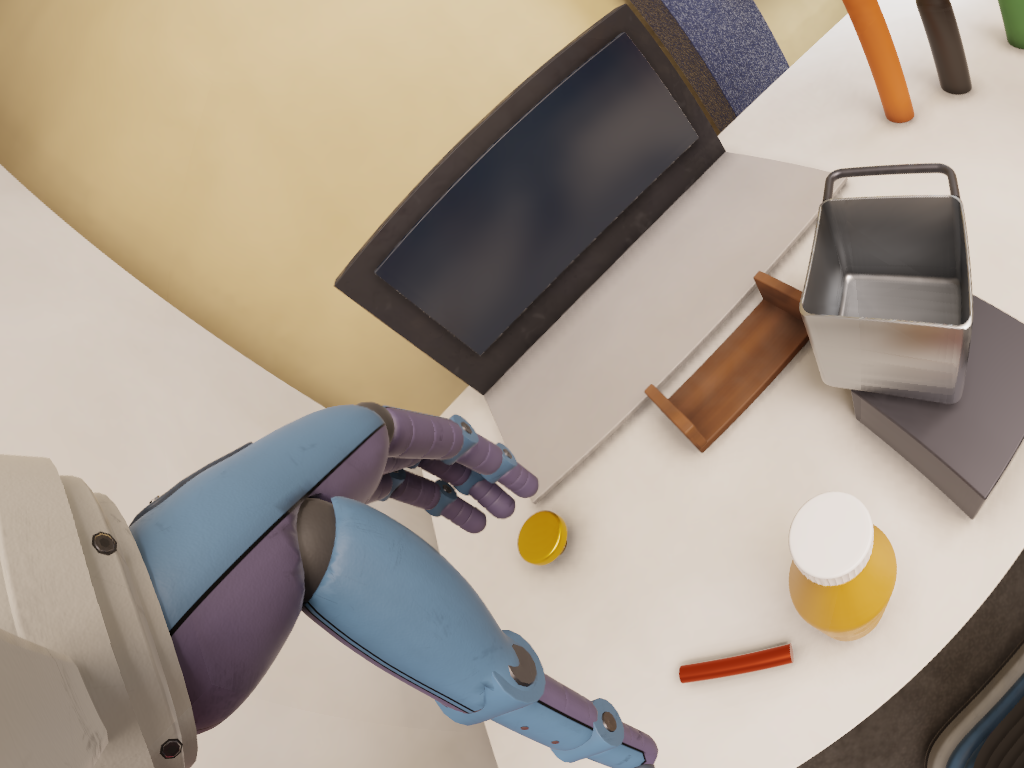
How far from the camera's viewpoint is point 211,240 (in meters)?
0.762

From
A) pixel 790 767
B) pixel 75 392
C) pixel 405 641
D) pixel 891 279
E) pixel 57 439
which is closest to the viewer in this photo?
pixel 405 641

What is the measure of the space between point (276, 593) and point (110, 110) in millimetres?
1113

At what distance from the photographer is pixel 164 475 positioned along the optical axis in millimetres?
442

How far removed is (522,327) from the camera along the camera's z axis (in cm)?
65.9

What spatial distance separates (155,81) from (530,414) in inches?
39.36

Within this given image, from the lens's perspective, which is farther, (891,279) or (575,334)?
(575,334)

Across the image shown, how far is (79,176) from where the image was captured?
1.852 feet

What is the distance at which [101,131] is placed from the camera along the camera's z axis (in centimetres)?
54.2

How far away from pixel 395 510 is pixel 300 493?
785 millimetres

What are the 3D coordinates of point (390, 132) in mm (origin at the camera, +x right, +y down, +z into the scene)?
(-245, -508, 776)

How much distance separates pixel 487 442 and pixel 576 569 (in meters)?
0.292

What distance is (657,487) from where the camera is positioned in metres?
0.414

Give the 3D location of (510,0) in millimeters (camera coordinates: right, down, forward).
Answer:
(-3, -799, 684)

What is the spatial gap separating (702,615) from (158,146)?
1.162m

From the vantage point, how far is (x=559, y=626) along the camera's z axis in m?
0.397

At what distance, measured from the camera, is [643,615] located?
34.7 centimetres

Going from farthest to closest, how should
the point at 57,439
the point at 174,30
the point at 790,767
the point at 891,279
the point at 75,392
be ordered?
1. the point at 174,30
2. the point at 75,392
3. the point at 57,439
4. the point at 891,279
5. the point at 790,767

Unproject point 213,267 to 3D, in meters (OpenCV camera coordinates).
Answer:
(-0.648, -0.253, 0.792)

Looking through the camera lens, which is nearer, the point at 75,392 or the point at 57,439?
the point at 57,439

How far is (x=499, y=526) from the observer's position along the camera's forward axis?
0.536 metres

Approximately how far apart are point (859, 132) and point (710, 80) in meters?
0.480

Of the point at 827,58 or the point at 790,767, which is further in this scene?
the point at 827,58
